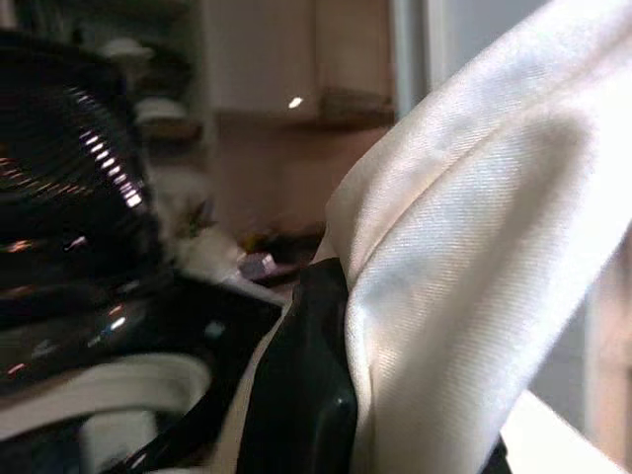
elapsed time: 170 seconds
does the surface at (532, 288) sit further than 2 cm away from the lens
yes
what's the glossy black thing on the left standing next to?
a pale piece of fabric
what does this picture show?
a close-up of a whitish cloth by a dark gripper, with a glossy black object and a blurry kitchen-like area behind.
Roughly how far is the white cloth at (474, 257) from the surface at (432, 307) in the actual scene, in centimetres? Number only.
1.0
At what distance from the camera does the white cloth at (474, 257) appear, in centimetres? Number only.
6.3
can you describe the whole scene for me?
a shiny pale cloth hangs close to the camera on the right, with a dark gripper part touching it near the bottom. on the left there's a glossy black object with a ribbed, curved surface catching the light. behind them is a blurry room with cabinets, open shelves and some clutter on a counter.
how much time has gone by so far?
170 seconds
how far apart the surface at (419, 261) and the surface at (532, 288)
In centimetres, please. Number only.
1.7
